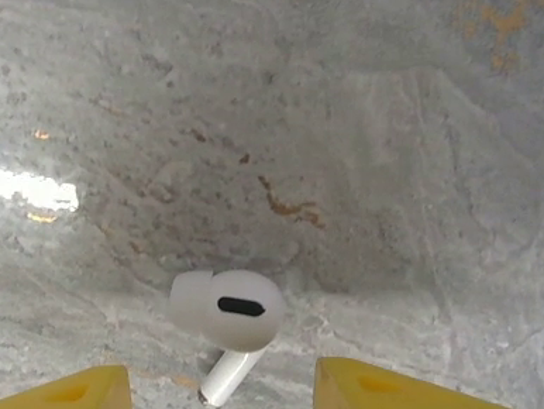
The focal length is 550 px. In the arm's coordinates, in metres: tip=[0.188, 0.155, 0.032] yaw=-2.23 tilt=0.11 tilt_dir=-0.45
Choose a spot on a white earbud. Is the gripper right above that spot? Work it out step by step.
White earbud: at (237, 308)
Spot straight below the gripper: (224, 340)
Error right in the picture: about 0.003 m
Error up in the picture: about 0.006 m
Picture right, in the arm's axes = (cos(yaw), sin(yaw)) = (cos(-2.23), sin(-2.23)) = (-0.612, -0.790)
Picture up, in the arm's axes = (-sin(yaw), cos(yaw)) = (0.790, -0.612)
Move = error right * picture right + error up * picture up = 0.003 * (-0.612, -0.790) + 0.006 * (0.790, -0.612) = (0.003, -0.006) m
Target = tip + move = (0.188, 0.155) + (0.003, -0.006) = (0.191, 0.149) m
Distance to move = sqrt(0.003^2 + (-0.006)^2) = 0.007 m
Lined up (within 0.02 m)? 0.007 < 0.02, so yes
